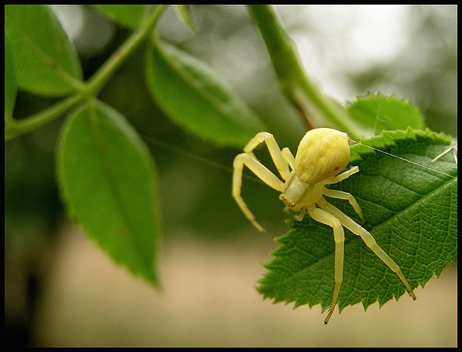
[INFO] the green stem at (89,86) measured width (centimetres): 0.2
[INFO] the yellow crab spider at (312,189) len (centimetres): 2.1
